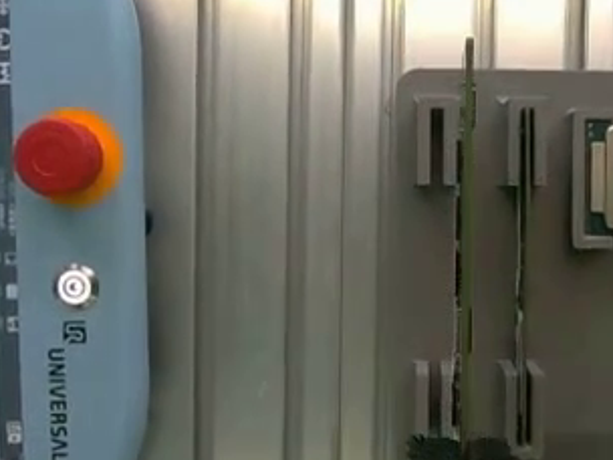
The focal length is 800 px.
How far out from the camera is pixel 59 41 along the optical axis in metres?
0.317

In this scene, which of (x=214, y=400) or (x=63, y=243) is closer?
(x=63, y=243)

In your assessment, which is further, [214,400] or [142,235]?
[214,400]

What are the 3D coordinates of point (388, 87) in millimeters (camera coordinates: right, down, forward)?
(36, -62, 343)

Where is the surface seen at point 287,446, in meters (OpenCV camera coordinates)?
(-0.008, 0.095, 0.354)

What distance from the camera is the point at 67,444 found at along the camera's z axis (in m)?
0.329

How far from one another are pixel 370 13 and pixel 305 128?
5.7 centimetres

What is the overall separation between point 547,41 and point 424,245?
10.3cm

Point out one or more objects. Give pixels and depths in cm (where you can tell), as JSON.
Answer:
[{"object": "ram", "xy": [466, 245]}, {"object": "table", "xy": [269, 224], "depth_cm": 35.1}, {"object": "grey holder", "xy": [611, 366], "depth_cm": 32.6}]

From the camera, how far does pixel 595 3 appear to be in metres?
0.329

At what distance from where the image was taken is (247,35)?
34.9 centimetres

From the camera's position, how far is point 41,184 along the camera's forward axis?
0.301 meters

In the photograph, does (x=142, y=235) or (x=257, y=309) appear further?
(x=257, y=309)

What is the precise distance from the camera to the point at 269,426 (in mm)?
354

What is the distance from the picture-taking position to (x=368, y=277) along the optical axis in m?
0.347

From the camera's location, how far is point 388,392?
13.63 inches

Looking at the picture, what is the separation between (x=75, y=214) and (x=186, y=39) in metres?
0.090

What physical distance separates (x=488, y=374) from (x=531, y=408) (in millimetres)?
26
